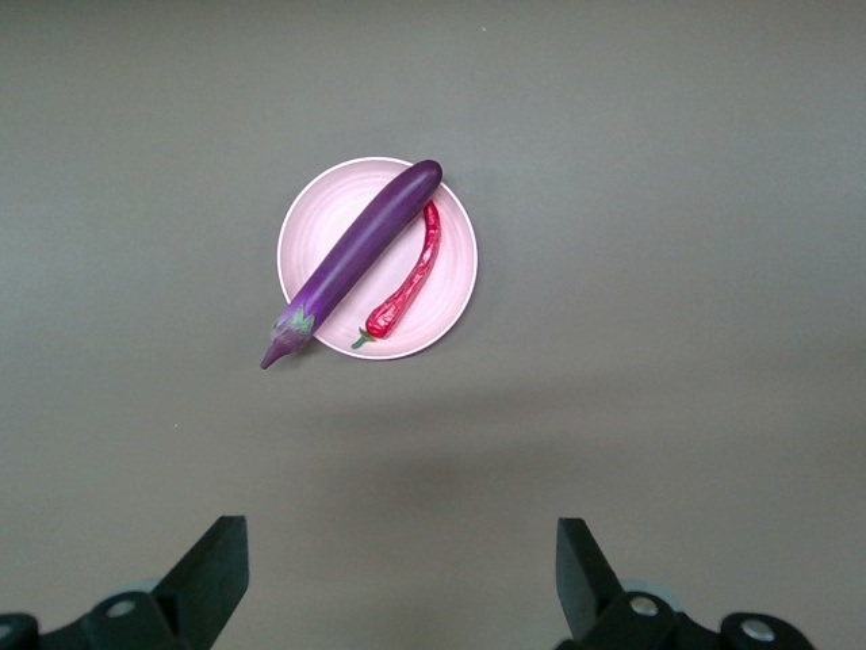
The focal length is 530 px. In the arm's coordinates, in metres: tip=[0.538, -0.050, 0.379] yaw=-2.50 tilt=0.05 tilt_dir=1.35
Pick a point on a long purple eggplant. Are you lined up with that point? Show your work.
Long purple eggplant: pixel (395, 206)
Where the gripper would land: (442, 345)
Error right in the picture ~ -0.037 m
Error up in the picture ~ 0.136 m
Picture right, in the arm's axes = (cos(yaw), sin(yaw)) = (cos(-2.50), sin(-2.50)) = (-0.801, -0.598)
Picture up, in the arm's axes = (-sin(yaw), cos(yaw)) = (0.598, -0.801)
Move = error right * picture right + error up * picture up = -0.037 * (-0.801, -0.598) + 0.136 * (0.598, -0.801) = (0.111, -0.087) m
New position = tip + move = (0.538, -0.050) + (0.111, -0.087) = (0.649, -0.137) m
Length of the move = sqrt(0.111**2 + (-0.087)**2) = 0.141 m
Lined up (within 0.02 m)? 0.141 >= 0.02, so no
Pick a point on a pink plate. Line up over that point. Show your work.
Pink plate: pixel (334, 197)
Where the gripper would land: (442, 345)
Error right in the picture ~ -0.104 m
Error up in the picture ~ 0.153 m
Picture right, in the arm's axes = (cos(yaw), sin(yaw)) = (cos(-2.50), sin(-2.50)) = (-0.801, -0.598)
Picture up, in the arm's axes = (-sin(yaw), cos(yaw)) = (0.598, -0.801)
Move = error right * picture right + error up * picture up = -0.104 * (-0.801, -0.598) + 0.153 * (0.598, -0.801) = (0.175, -0.060) m
New position = tip + move = (0.538, -0.050) + (0.175, -0.060) = (0.713, -0.110) m
Length of the move = sqrt(0.175**2 + (-0.060)**2) = 0.185 m
Lined up before moving (within 0.02 m)? 0.185 >= 0.02, so no
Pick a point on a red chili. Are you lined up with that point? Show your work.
Red chili: pixel (383, 318)
Where the gripper would land: (442, 345)
Error right in the picture ~ -0.057 m
Error up in the picture ~ 0.031 m
Picture right, in the arm's axes = (cos(yaw), sin(yaw)) = (cos(-2.50), sin(-2.50)) = (-0.801, -0.598)
Picture up, in the arm's axes = (-sin(yaw), cos(yaw)) = (0.598, -0.801)
Move = error right * picture right + error up * picture up = -0.057 * (-0.801, -0.598) + 0.031 * (0.598, -0.801) = (0.064, 0.009) m
New position = tip + move = (0.538, -0.050) + (0.064, 0.009) = (0.602, -0.041) m
Length of the move = sqrt(0.064**2 + 0.009**2) = 0.065 m
Lined up (within 0.02 m)? 0.065 >= 0.02, so no
